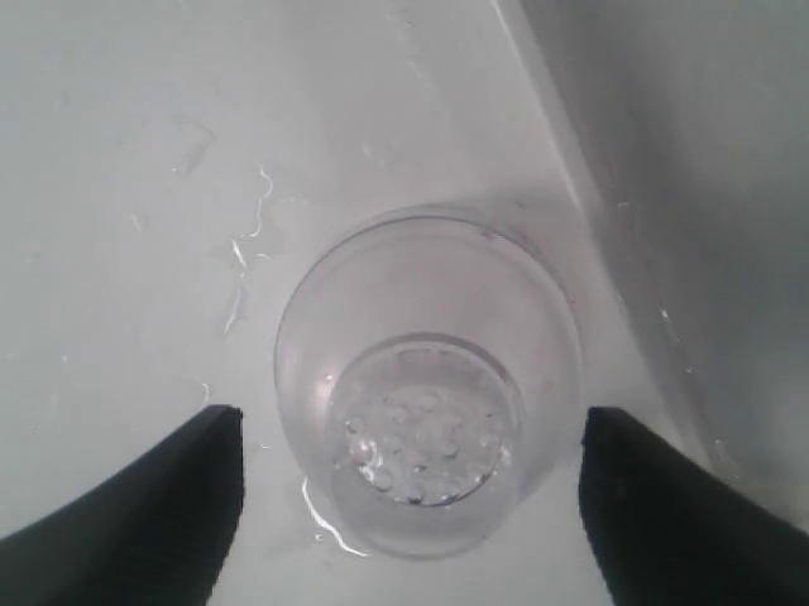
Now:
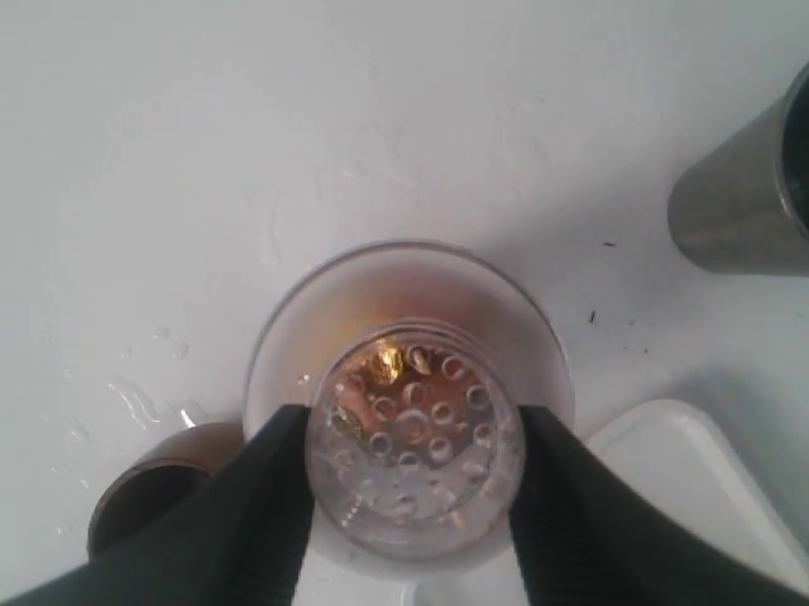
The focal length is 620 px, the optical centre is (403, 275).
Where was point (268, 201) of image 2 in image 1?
out of view
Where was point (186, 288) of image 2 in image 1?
out of view
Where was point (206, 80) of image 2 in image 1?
out of view
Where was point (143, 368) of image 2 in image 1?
out of view
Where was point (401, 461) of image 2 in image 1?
moved
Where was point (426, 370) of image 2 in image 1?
moved
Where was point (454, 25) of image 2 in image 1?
out of view
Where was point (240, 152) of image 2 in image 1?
out of view
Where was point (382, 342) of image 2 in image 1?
moved
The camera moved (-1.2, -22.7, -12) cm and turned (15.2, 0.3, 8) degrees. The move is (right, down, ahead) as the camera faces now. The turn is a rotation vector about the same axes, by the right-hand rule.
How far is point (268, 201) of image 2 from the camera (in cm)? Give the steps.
In image 1: out of view, so can't triangulate
Estimated depth ≈ 32.6 cm
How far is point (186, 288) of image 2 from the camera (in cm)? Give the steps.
In image 1: out of view, so can't triangulate
Estimated depth ≈ 32.3 cm
